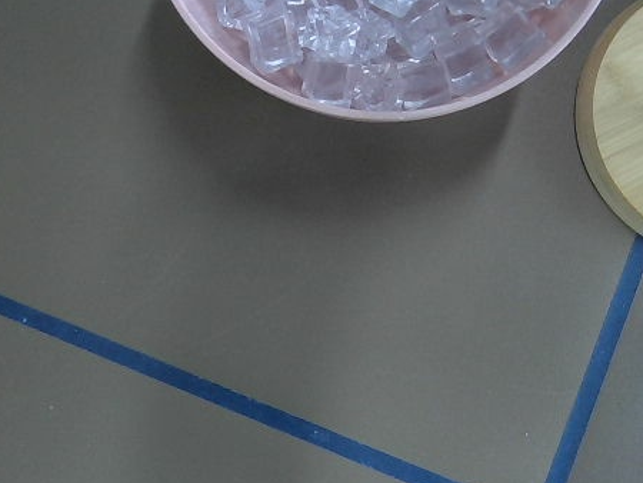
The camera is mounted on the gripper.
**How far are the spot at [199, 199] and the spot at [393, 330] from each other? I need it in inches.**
Approximately 5.0 inches.

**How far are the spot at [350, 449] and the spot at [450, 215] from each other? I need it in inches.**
Approximately 5.3 inches.

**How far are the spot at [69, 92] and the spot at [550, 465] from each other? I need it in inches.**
Approximately 12.8 inches.

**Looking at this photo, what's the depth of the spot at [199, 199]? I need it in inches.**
About 14.1 inches.

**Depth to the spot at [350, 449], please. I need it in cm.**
The camera is 35.0 centimetres from the spot at [350, 449].

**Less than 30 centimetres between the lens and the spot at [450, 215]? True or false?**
false

